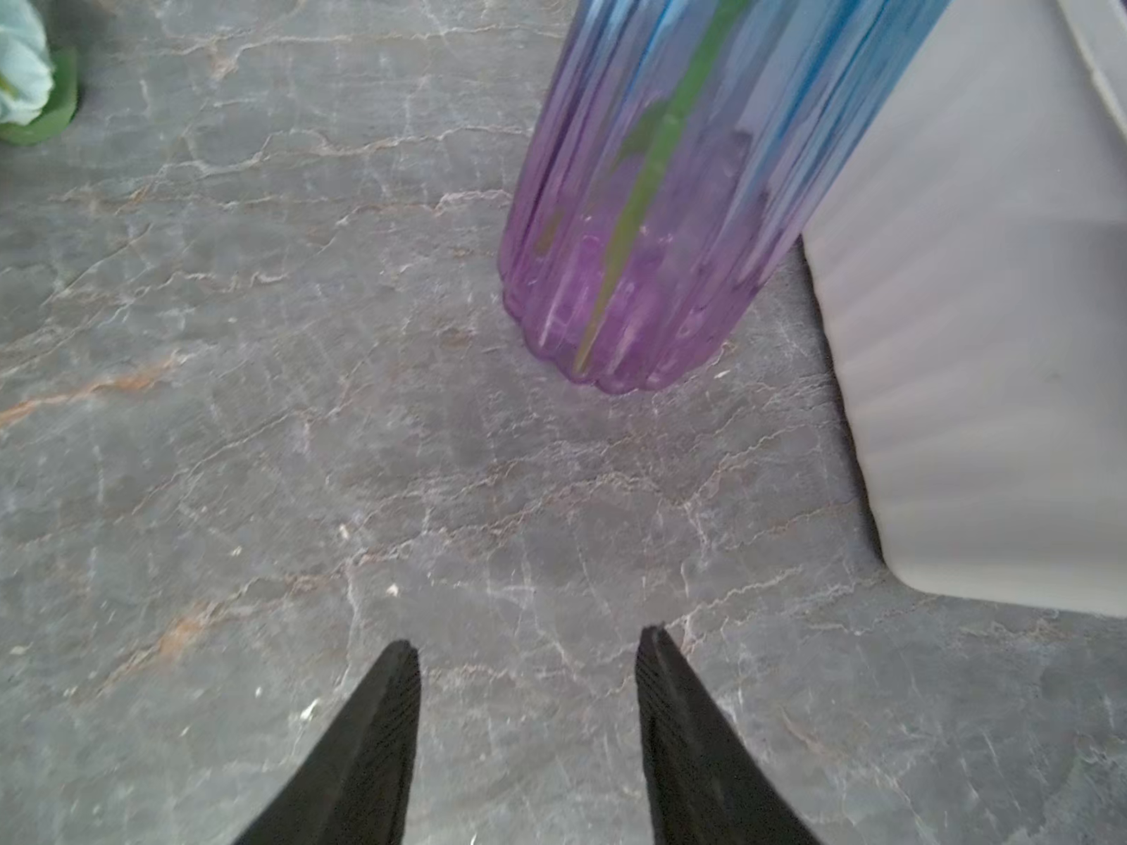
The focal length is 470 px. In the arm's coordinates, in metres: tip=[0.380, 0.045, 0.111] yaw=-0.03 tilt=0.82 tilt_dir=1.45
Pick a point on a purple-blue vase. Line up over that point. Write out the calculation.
Purple-blue vase: pixel (712, 103)
Spot straight below the gripper: (498, 636)
Gap right in the image ≈ 0.044 m
Gap up in the image ≈ 0.122 m
Image right, in the arm's axes = (cos(yaw), sin(yaw)) = (cos(-0.03), sin(-0.03)) = (1.000, -0.030)
Image up, in the arm's axes = (-sin(yaw), cos(yaw)) = (0.030, 1.000)
Move = gap right × image right + gap up × image up = 0.044 × (1.000, -0.030) + 0.122 × (0.030, 1.000) = (0.048, 0.121) m
New position = tip + move = (0.380, 0.045) + (0.048, 0.121) = (0.428, 0.166) m
Length of the move = √(0.048² + 0.121²) = 0.130 m
Lined up before moving (within 0.02 m)? 0.130 ≥ 0.02, so no
